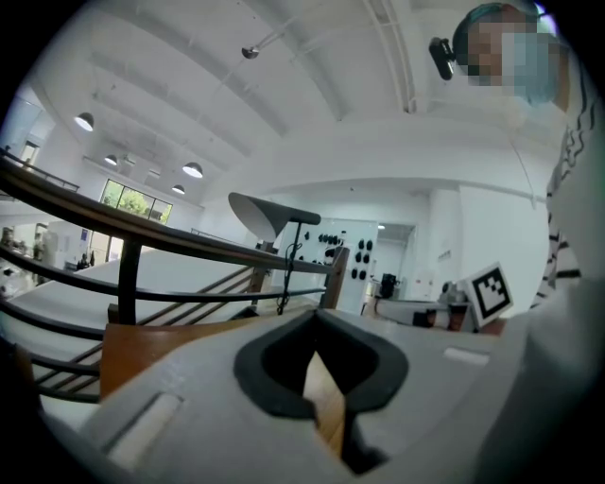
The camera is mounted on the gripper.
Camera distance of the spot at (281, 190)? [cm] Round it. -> about 258 cm
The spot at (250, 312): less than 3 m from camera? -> yes
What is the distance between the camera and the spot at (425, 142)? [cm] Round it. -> about 128 cm
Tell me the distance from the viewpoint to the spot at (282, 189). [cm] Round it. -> about 255 cm
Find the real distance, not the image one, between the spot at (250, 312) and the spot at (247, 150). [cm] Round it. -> about 399 cm
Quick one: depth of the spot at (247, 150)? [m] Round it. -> about 3.43 m
